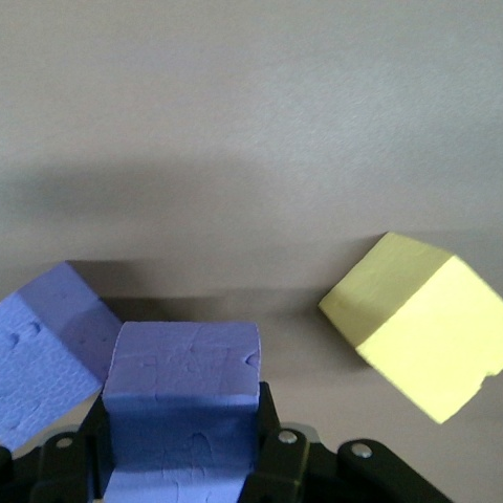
Prompt: Depth reading at the purple block near 181,392?
Response: about 13.4 centimetres

Prompt: To grasp the yellow block near 418,314, what opening width is needed?
Response: about 8.0 centimetres

Prompt: Grasp planning: width of the purple block near 181,392?
Response: about 5.1 centimetres

